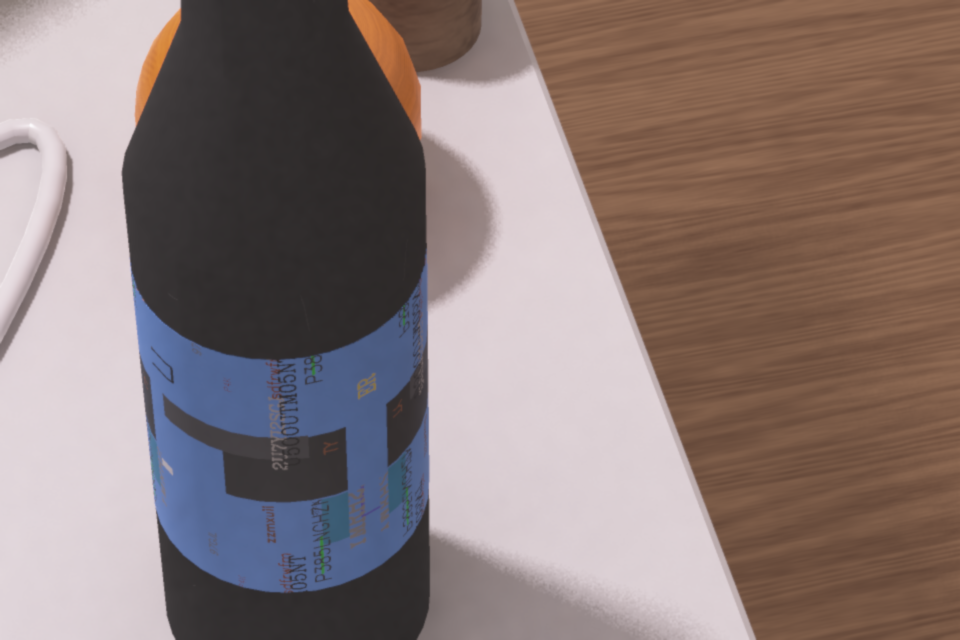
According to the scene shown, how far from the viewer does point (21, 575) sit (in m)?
0.80

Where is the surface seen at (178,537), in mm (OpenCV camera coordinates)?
(-64, 46, 750)

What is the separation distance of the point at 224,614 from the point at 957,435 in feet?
4.31

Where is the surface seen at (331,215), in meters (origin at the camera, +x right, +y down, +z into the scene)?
(-0.028, -0.020, 0.670)

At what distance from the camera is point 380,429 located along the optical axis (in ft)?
2.36

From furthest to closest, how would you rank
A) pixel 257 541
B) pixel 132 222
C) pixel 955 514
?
pixel 955 514 > pixel 257 541 > pixel 132 222

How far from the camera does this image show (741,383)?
6.740ft

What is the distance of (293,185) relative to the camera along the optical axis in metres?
0.66

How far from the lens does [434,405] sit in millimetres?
833

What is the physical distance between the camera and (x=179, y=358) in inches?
27.56

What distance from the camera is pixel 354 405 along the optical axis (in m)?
0.71

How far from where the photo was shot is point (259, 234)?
66.8 centimetres

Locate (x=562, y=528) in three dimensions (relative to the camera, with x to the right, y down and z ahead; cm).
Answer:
(1.9, 4.8, 80.9)

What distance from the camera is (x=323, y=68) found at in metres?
0.66

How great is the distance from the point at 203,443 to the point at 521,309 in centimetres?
15.6

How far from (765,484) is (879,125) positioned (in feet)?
0.99

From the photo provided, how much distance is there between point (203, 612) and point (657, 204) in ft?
4.61

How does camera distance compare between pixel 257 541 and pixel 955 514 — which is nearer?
pixel 257 541

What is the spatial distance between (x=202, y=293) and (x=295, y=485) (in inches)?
2.27

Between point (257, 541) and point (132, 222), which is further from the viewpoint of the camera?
point (257, 541)

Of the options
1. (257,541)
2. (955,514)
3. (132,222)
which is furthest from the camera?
(955,514)

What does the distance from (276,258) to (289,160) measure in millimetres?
21
